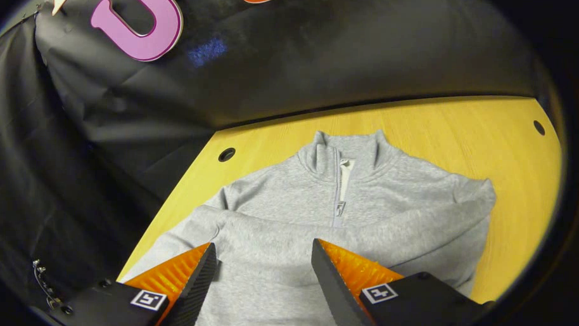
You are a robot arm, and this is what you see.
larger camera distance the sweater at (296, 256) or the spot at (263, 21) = the spot at (263, 21)
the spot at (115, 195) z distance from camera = 0.626 m
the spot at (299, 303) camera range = 0.187 m
